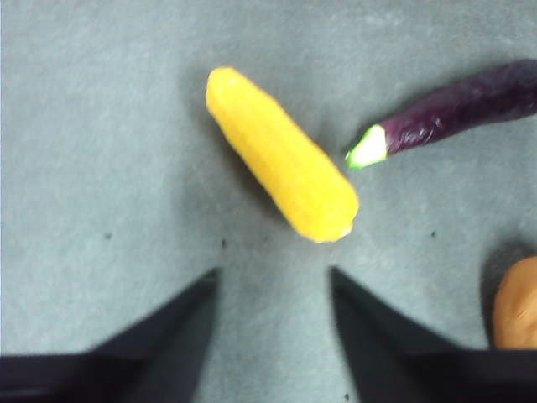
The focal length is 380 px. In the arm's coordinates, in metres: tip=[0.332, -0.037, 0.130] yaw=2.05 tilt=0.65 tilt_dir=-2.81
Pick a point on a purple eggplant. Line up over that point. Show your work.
Purple eggplant: pixel (500, 94)
Where the gripper would land: (254, 295)
Error right in the picture ~ 0.164 m
Error up in the picture ~ 0.132 m
Picture right, in the arm's axes = (cos(yaw), sin(yaw)) = (cos(2.05), sin(2.05)) = (-0.461, 0.887)
Picture up, in the arm's axes = (-sin(yaw), cos(yaw)) = (-0.887, -0.461)
Move = error right * picture right + error up * picture up = 0.164 * (-0.461, 0.887) + 0.132 * (-0.887, -0.461) = (-0.193, 0.085) m
Target = tip + move = (0.332, -0.037) + (-0.193, 0.085) = (0.139, 0.048) m
Length of the move = sqrt((-0.193)**2 + 0.085**2) = 0.211 m
Lined up to begin with (within 0.02 m)? 0.211 >= 0.02, so no
